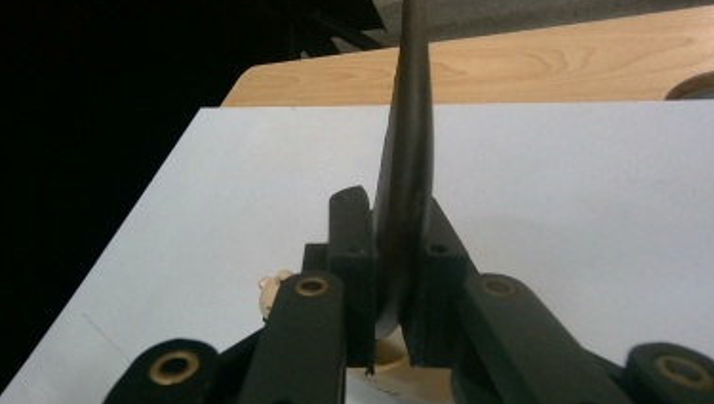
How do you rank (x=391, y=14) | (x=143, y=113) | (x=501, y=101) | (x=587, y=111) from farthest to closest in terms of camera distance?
(x=391, y=14)
(x=143, y=113)
(x=501, y=101)
(x=587, y=111)

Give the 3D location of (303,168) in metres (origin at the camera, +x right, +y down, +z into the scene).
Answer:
(-0.050, -0.031, 0.385)

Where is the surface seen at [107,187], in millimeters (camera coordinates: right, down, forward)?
(-619, -36, 997)

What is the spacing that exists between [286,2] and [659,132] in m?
1.348

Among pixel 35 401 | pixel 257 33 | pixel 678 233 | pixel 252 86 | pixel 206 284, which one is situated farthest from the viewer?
pixel 257 33

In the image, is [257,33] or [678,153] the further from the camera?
[257,33]

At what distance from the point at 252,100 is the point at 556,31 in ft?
1.206

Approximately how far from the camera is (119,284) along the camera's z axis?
443 millimetres

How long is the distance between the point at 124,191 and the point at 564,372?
1158 mm

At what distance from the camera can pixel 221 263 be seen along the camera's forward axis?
37.3 centimetres

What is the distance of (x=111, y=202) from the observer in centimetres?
101.0

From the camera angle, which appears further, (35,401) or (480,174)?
(35,401)

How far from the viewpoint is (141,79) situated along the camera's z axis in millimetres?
1027

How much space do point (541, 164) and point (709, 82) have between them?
110 millimetres

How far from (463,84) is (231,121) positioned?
0.940 ft

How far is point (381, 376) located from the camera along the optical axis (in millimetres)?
172

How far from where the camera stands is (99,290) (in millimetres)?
456

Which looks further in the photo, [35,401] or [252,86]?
[252,86]

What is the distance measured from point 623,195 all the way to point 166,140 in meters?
1.104

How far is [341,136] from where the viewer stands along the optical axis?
38.0 cm

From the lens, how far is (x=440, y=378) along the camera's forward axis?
186 millimetres

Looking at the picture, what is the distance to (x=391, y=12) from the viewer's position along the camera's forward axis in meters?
1.636

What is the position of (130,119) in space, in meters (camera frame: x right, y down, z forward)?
(-0.573, -0.209, 1.018)
